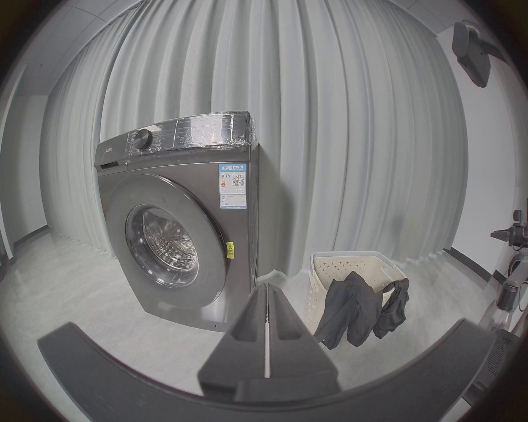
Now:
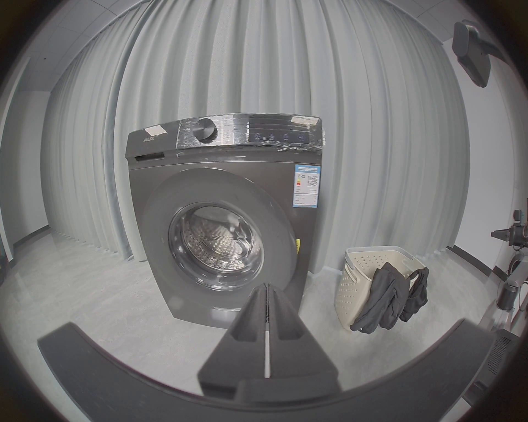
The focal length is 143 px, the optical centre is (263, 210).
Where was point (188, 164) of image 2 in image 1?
[134, 171]
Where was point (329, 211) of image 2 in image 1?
[300, 211]
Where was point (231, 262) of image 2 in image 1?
[185, 262]
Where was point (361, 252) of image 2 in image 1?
[332, 256]
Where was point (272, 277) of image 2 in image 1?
[209, 278]
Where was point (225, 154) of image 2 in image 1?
[159, 159]
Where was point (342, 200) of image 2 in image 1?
[317, 201]
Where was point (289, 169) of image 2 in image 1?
[213, 170]
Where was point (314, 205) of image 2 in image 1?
[244, 206]
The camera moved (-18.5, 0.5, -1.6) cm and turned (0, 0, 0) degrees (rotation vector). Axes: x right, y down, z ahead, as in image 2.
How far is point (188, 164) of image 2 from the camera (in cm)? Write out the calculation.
In image 1: (134, 171)
Lens distortion: too large to triangulate
Estimated depth ≈ 34.3 cm
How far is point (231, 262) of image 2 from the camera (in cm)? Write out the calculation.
In image 1: (185, 262)
Lens distortion: too large to triangulate
Estimated depth ≈ 49.7 cm
